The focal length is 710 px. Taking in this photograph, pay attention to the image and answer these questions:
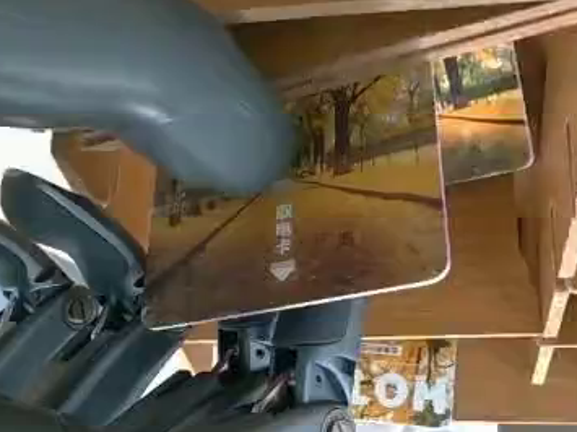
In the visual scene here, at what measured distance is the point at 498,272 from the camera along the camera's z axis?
0.184 meters

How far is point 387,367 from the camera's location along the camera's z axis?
204 mm

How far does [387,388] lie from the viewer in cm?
20.2

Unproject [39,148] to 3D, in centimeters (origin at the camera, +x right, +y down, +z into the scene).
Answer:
(-13.4, -3.6, 38.4)

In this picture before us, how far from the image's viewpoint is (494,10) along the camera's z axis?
0.114 m

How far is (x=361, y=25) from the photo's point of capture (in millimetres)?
122

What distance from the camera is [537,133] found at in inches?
6.99

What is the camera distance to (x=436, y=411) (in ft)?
0.649

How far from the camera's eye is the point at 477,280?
0.184m

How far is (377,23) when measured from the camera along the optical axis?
0.121 meters
